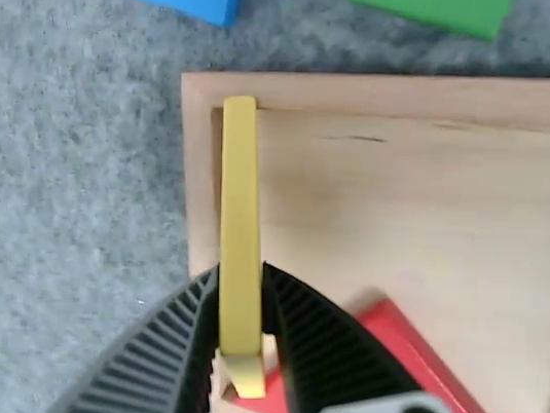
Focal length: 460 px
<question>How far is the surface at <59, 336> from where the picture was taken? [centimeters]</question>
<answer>Around 20.6 centimeters.</answer>
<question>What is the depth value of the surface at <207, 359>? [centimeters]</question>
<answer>Around 10.2 centimeters.</answer>
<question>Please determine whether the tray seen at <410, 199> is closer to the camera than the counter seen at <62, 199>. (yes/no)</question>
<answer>Yes.</answer>
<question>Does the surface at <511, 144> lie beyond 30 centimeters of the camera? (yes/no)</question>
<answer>No.</answer>
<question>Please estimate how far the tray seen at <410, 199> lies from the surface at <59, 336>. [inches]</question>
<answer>Around 6.5 inches.</answer>
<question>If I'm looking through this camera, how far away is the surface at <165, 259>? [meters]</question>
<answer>Around 0.172 meters.</answer>
